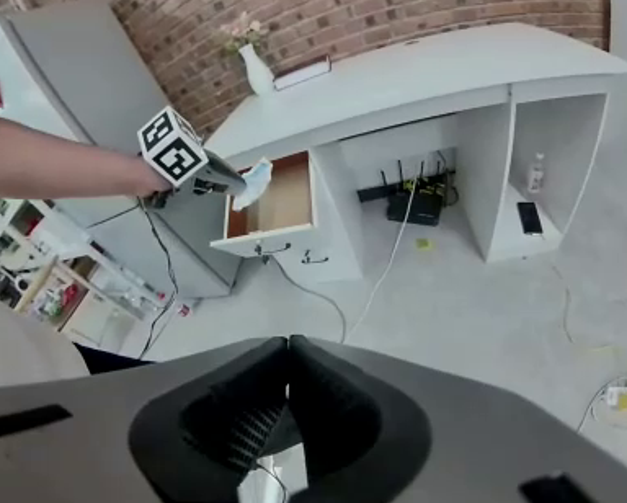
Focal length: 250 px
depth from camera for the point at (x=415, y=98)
50.0 cm.
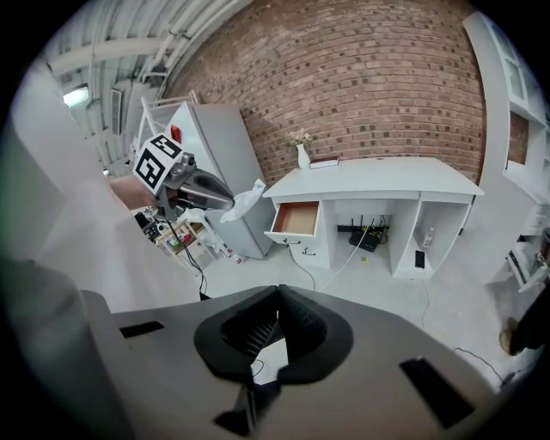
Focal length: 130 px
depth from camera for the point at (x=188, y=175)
22.2 cm.
